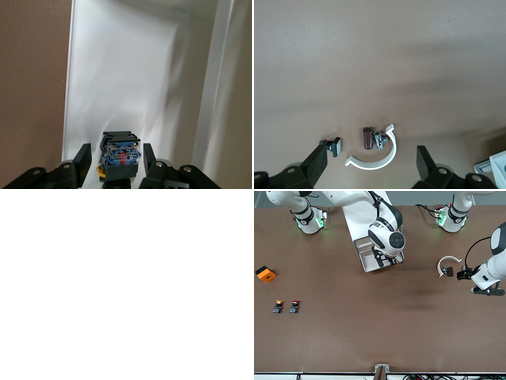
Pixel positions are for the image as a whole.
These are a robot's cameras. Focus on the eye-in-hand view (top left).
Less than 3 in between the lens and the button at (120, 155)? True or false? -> false
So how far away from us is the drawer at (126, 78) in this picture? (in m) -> 0.165 m
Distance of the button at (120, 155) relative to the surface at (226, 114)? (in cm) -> 11.3 cm
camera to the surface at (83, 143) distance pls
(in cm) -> 16.1 cm
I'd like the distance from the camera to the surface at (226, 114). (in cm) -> 15.2 cm
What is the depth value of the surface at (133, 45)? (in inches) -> 6.4 in
